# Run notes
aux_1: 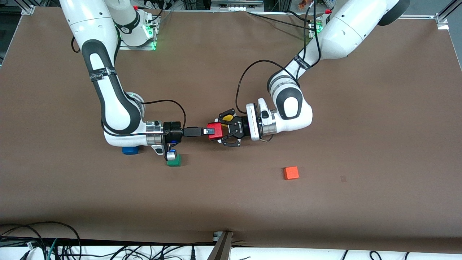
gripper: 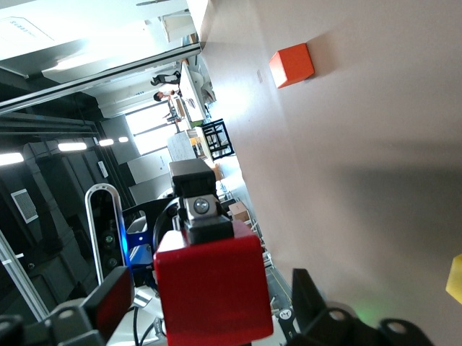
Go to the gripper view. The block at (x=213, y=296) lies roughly 0.015 m from the fingertips.
